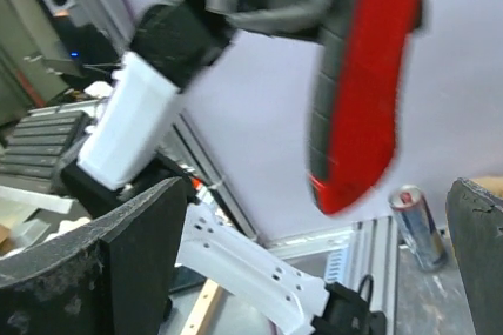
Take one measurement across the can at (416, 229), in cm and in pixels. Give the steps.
Real size ≈ 5.4 cm
Opposite edges: (402, 236), (434, 222)
Size in the image = √((434 − 402)² + (236 − 222)²) = 35 px
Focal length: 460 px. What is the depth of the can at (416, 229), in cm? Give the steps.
Distance = focal length × real size ÷ size in the image = 460 × 5.4 ÷ 35 = 71.0 cm
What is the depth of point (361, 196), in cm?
20.2
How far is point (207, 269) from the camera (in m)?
0.517
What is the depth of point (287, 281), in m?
0.531
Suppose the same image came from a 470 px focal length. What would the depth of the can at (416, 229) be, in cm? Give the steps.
Distance = focal length × real size ÷ size in the image = 470 × 5.4 ÷ 35 = 72.5 cm
